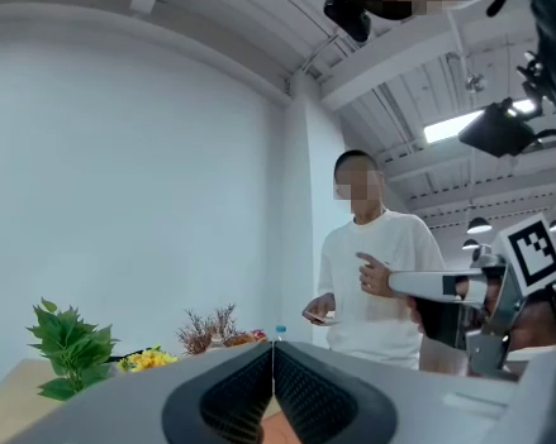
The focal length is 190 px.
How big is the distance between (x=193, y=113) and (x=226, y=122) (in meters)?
0.246

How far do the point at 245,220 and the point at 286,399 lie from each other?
46.18 inches

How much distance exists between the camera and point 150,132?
914 millimetres

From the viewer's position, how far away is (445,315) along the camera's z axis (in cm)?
15.3

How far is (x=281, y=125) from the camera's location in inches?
69.13

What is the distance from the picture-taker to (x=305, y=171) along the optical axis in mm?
1459

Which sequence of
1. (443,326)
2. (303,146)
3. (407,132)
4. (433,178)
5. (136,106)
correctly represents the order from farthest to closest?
(433,178), (407,132), (303,146), (136,106), (443,326)

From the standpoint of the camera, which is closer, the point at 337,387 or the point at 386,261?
the point at 337,387

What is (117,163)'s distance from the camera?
30.32 inches

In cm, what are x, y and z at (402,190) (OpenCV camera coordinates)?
(269.6, -76.4, 381.6)

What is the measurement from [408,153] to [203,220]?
11.516ft

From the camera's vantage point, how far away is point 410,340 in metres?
0.467

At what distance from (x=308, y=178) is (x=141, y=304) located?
130.7 centimetres

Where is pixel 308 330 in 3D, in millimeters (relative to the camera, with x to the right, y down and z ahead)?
(191, 663, 1040)

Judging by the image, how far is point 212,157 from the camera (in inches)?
45.88

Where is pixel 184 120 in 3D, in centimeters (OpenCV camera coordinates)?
(-56.8, -64.4, 107.7)

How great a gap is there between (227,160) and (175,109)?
461mm

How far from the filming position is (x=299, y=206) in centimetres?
139.7

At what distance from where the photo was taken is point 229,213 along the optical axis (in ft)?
3.819

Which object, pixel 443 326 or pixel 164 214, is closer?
pixel 443 326

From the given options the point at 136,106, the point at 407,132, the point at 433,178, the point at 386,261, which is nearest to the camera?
the point at 386,261

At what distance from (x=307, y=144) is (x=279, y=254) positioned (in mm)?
917

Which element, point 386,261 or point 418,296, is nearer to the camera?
point 418,296
